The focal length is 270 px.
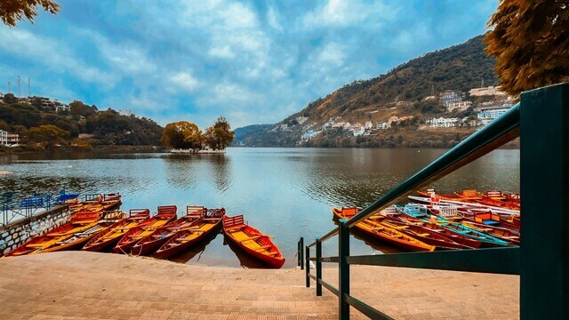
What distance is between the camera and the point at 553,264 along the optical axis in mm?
678

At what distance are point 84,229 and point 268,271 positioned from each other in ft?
42.9

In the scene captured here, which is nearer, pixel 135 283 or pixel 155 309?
pixel 155 309

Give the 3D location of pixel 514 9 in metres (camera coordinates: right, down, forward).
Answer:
(4.77, -3.13, 5.69)

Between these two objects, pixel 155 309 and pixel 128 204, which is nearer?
pixel 155 309

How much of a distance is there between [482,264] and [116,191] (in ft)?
120

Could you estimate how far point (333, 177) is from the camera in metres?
43.2

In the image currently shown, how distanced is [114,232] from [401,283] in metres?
15.1

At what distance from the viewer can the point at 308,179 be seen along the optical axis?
1668 inches

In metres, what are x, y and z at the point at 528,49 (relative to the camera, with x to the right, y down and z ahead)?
(4.81, -2.18, 5.40)

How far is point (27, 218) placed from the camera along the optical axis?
14062mm

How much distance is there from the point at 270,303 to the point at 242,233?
37.6 ft

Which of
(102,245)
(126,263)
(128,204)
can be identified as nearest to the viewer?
(126,263)

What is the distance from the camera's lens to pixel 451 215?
1777 cm

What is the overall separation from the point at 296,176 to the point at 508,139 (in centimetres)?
4538

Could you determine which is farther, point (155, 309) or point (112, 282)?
point (112, 282)

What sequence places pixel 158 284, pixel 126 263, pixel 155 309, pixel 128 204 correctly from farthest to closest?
pixel 128 204
pixel 126 263
pixel 158 284
pixel 155 309

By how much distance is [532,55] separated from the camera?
213 inches

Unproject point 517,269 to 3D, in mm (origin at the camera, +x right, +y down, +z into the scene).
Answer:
(688, 324, 807)

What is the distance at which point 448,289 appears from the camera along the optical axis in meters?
5.20

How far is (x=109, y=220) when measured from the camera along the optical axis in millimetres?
17781

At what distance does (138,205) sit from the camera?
25.9 metres

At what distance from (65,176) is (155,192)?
2020cm
